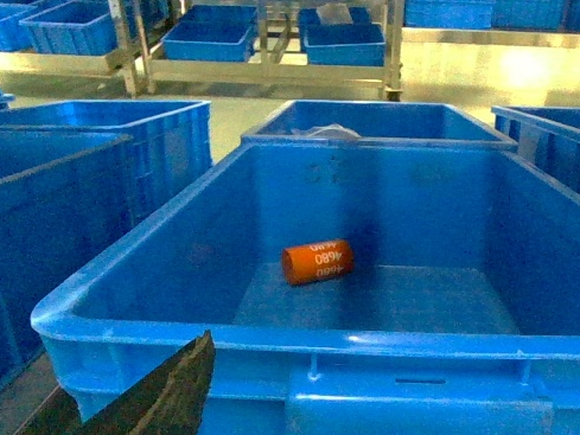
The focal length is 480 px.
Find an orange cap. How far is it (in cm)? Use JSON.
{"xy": [316, 262], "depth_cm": 56.5}
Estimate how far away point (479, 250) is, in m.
0.61
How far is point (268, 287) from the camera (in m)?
0.56
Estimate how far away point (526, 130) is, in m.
0.85
